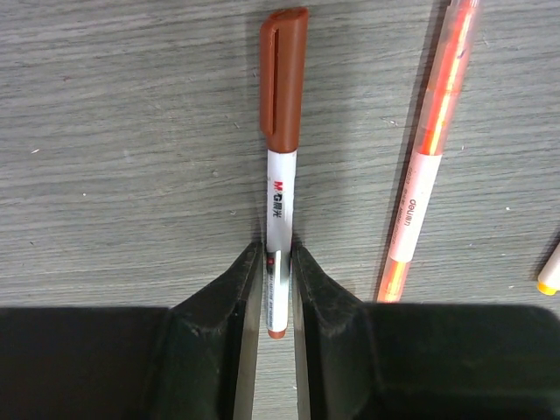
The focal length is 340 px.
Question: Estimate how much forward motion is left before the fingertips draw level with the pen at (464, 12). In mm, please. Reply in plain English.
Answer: Depth-wise, along the approach, the pen at (464, 12) lies in front of the fingers by 23 mm.

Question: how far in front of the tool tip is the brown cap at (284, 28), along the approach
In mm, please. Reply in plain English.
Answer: The forward offset of the brown cap at (284, 28) from the gripper's fingertips along the tool axis is 16 mm.

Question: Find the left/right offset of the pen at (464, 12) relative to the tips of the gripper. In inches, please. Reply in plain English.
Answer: With respect to the gripper tips, the lateral displacement of the pen at (464, 12) is 2.1 in right.

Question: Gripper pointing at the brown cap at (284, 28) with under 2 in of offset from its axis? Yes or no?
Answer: no

